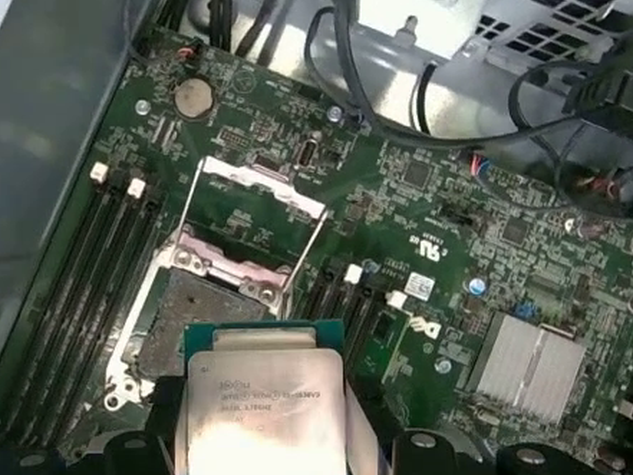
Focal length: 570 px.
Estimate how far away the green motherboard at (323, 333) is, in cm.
29.2
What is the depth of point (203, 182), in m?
0.299
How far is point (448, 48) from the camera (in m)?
0.219
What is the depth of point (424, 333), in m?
0.292
